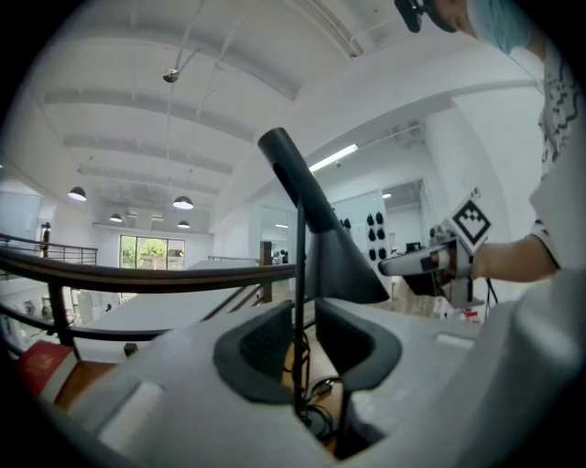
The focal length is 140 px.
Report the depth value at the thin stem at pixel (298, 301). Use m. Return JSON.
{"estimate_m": 0.16}
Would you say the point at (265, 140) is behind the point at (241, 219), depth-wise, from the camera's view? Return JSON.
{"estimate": false}
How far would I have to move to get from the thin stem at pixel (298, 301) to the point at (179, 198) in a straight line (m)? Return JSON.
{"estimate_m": 3.99}
